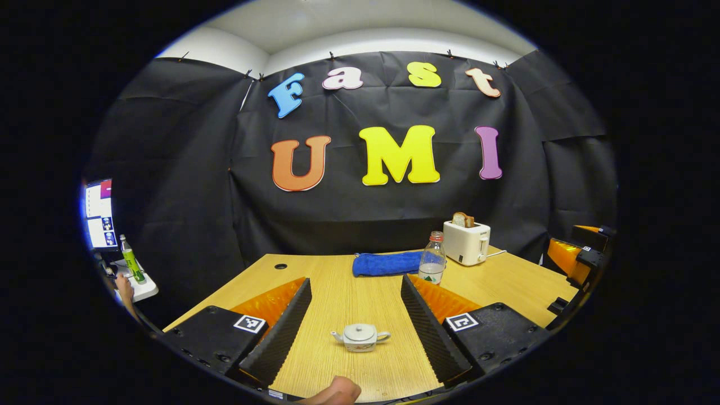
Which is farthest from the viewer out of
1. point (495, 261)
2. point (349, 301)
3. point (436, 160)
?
point (436, 160)

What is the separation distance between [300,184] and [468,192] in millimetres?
761

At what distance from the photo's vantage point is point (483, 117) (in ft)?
2.072

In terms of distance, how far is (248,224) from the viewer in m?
0.787

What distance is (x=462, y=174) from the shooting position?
27.06 inches

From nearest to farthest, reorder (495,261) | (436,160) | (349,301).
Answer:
(349,301) < (495,261) < (436,160)

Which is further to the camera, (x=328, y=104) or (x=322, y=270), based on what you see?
(x=328, y=104)

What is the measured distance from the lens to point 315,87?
2.651 ft

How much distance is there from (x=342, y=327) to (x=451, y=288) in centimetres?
32.4

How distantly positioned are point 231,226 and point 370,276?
0.719 metres

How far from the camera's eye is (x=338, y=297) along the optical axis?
43.2 cm

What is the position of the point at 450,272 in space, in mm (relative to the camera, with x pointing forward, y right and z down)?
(510, 309, 253)

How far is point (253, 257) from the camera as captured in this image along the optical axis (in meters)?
0.787

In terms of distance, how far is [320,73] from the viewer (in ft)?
2.679

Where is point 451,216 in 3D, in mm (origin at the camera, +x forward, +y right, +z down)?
(713, 408, 52)

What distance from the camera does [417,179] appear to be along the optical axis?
723 mm

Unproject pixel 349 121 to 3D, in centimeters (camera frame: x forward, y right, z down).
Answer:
(76.8, -4.4, -45.6)

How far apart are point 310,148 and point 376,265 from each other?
649mm

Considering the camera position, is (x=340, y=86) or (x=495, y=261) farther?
(x=340, y=86)

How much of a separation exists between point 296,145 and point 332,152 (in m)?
0.196

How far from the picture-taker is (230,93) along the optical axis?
26.07 inches

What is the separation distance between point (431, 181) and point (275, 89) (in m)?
1.105

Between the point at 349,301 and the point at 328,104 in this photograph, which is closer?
the point at 349,301
